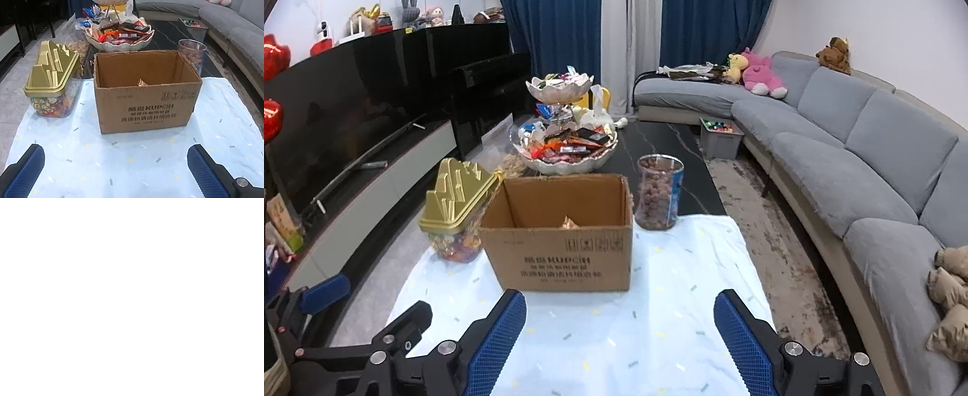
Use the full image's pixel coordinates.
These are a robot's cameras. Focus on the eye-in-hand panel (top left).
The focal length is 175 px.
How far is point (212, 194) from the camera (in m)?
0.070
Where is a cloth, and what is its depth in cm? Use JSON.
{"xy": [118, 187], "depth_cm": 33.1}
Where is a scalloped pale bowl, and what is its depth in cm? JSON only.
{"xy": [119, 39], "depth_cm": 62.8}
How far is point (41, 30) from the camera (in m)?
2.223
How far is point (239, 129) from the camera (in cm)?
41.5
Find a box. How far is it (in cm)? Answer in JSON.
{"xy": [146, 99], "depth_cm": 36.0}
